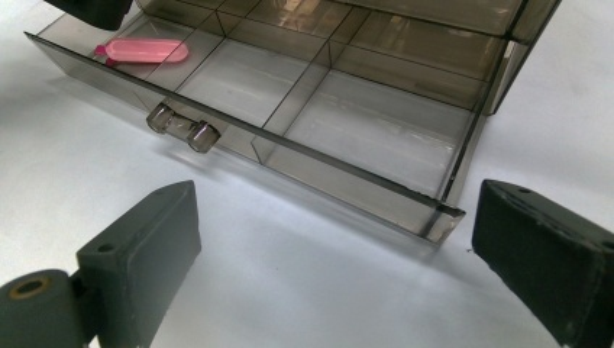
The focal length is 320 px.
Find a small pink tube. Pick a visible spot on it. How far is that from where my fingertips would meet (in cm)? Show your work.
Where the fingertips would meet: pixel (331, 192), depth ~ 11.2 cm
Small pink tube: pixel (125, 50), depth ~ 17.9 cm
Forward = object depth - fingertip depth = 17.9 - 11.2 = 6.7 cm
Right of the fingertips ~ -11.2 cm
Down from the fingertips ~ -7.7 cm
Total distance = sqrt(forward**2 + right**2 + down**2) = sqrt(6.7**2 + (-11.2)**2 + (-7.7)**2) = 15.2 cm
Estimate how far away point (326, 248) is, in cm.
12.0
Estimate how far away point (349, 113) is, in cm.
15.2
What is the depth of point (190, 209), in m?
0.080
